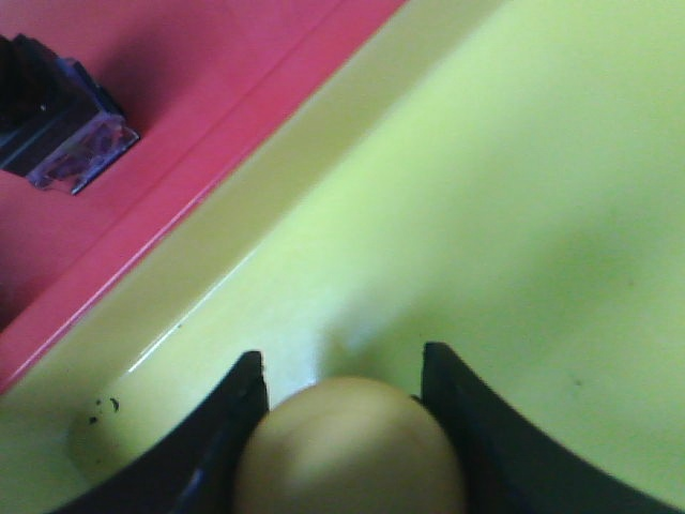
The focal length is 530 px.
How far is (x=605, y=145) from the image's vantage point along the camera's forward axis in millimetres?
171

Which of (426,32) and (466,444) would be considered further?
(426,32)

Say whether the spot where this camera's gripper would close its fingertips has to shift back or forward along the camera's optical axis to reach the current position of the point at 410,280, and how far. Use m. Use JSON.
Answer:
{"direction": "forward", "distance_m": 0.056}

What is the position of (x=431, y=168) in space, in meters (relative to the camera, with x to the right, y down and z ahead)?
(0.031, -0.026, 0.178)

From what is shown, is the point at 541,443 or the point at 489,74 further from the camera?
the point at 489,74

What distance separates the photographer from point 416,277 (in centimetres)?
17.2

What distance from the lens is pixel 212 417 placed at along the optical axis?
87mm

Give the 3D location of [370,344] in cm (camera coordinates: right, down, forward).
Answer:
(1.0, 3.2, 17.0)

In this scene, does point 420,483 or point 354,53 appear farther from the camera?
point 354,53

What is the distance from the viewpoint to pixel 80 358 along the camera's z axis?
0.538ft

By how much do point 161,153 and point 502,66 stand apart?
0.123 m

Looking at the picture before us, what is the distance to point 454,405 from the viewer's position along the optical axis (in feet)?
0.304

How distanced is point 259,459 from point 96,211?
0.435 ft

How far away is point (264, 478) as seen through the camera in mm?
88

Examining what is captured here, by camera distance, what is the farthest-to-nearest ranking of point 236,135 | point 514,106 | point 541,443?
point 514,106 → point 236,135 → point 541,443

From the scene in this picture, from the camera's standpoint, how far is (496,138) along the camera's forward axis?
17.6cm

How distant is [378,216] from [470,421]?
100 millimetres

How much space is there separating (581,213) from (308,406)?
11.6 centimetres

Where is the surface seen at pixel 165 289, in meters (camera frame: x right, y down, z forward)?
(-0.056, 0.014, 0.169)

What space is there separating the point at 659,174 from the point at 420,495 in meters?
0.135

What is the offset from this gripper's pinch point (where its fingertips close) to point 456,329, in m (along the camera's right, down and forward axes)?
(0.034, -0.005, 0.051)

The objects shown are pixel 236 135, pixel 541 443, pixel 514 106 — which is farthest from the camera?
pixel 514 106

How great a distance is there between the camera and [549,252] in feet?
0.549

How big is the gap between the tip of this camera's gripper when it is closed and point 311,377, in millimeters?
57

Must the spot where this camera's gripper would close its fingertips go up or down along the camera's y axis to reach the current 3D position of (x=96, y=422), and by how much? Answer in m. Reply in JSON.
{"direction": "down", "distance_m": 0.028}

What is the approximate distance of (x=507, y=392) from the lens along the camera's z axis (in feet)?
0.533

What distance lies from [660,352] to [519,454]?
0.111 meters
